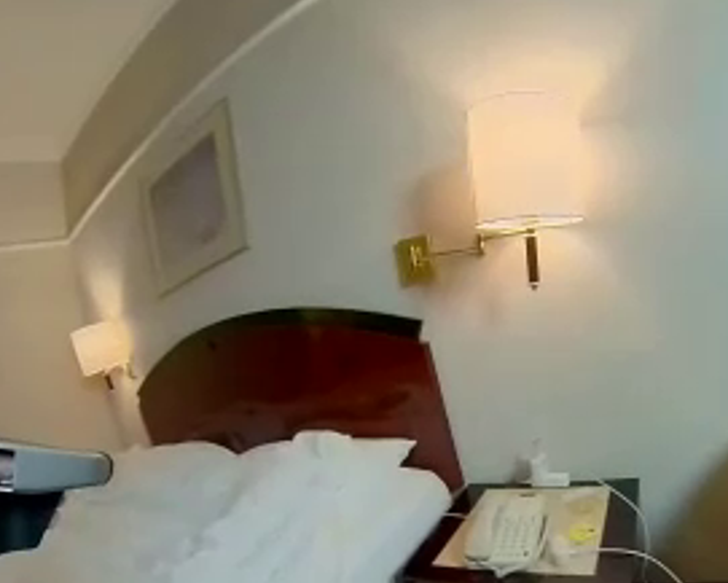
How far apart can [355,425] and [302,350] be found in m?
0.328

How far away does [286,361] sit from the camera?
1.525 metres

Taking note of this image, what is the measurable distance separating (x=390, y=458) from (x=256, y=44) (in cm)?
158.2

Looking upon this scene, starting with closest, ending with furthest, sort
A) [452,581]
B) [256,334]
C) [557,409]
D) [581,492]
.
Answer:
[452,581], [581,492], [557,409], [256,334]

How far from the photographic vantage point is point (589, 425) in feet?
2.948

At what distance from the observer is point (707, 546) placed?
0.686m

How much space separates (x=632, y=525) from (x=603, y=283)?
0.577m

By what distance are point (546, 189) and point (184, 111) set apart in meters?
1.730

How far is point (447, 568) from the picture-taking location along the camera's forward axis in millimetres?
721

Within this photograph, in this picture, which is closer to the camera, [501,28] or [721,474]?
[721,474]

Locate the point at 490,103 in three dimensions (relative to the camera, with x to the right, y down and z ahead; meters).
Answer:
(0.241, -0.400, 0.813)

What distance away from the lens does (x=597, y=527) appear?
666 millimetres

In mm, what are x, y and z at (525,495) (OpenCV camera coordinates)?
(369, 482, 827)

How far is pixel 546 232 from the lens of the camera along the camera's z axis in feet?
3.141

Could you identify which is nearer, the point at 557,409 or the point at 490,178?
the point at 490,178

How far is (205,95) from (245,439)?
146.9 centimetres

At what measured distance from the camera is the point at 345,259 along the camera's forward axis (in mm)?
1343

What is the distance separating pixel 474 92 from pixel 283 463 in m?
1.097

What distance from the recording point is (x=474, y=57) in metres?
1.053

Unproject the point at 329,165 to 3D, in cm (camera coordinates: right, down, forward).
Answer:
(-11.9, -40.5, 136.0)

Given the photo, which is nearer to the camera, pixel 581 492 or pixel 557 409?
pixel 581 492

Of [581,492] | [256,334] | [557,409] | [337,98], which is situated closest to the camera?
[581,492]

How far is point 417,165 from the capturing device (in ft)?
3.836
